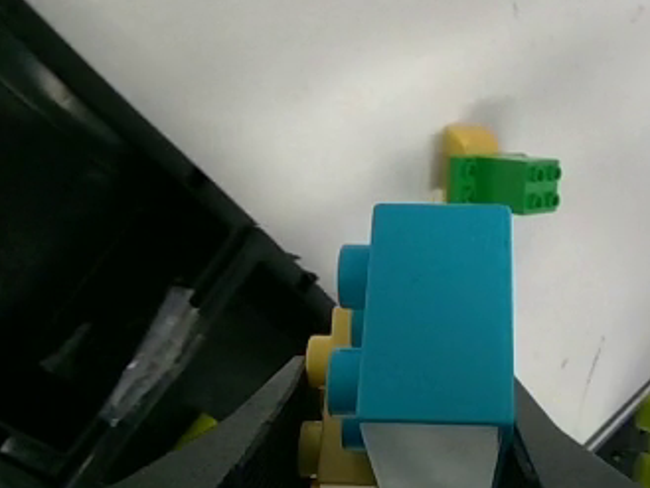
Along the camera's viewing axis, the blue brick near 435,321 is 9.2 cm out.
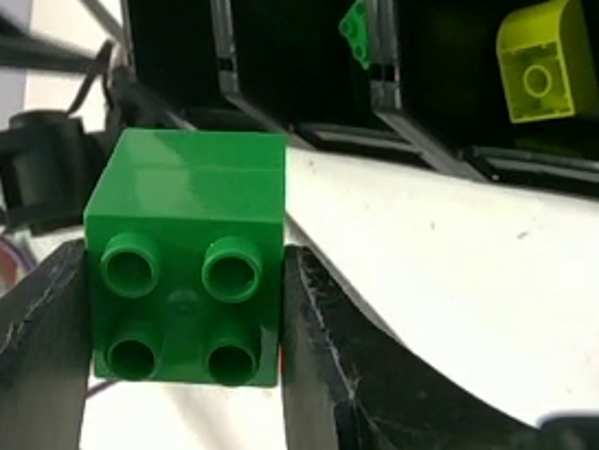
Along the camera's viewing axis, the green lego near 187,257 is 14.6 cm out.
